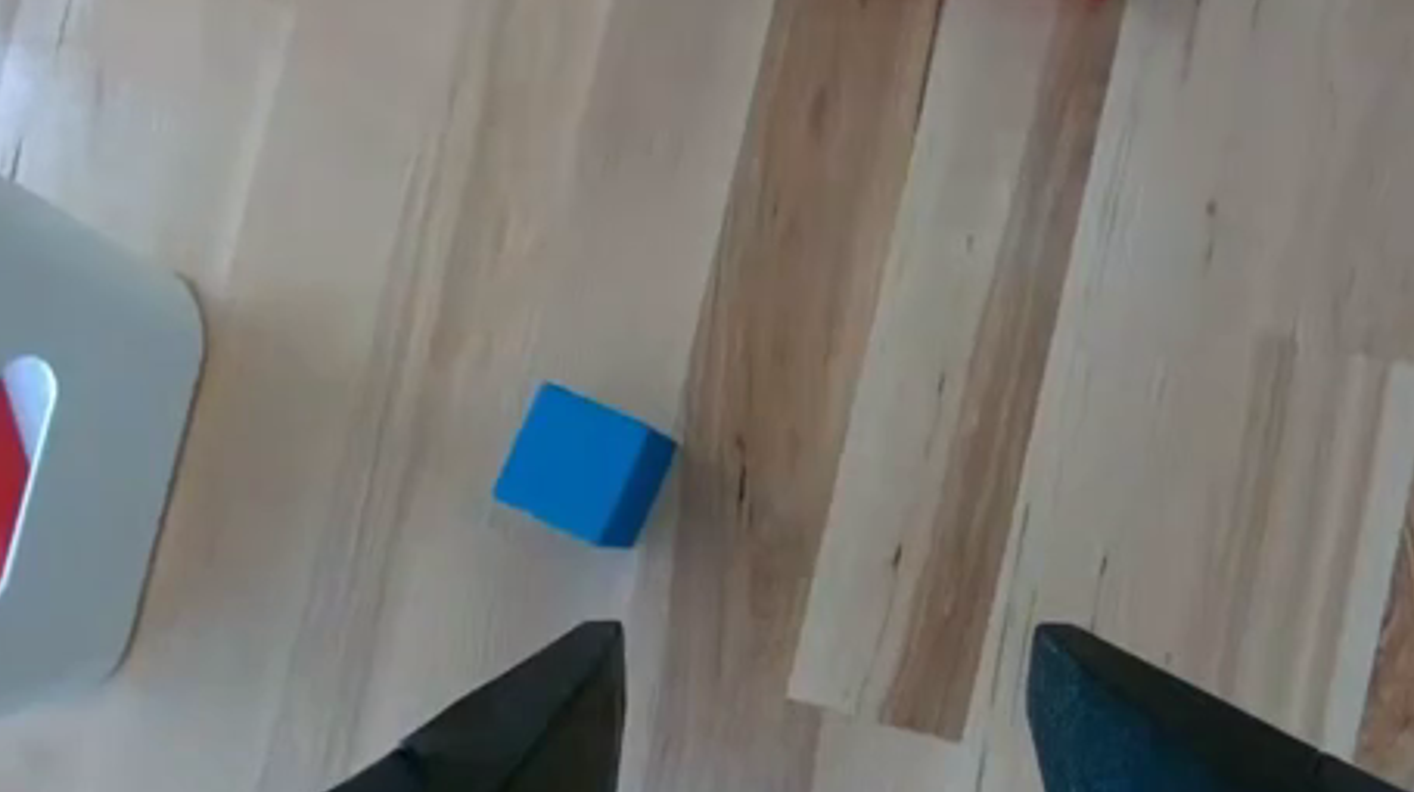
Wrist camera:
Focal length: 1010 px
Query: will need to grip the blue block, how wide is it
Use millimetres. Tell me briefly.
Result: About 36mm.
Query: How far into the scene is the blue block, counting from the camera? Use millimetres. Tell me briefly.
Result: Close to 234mm.
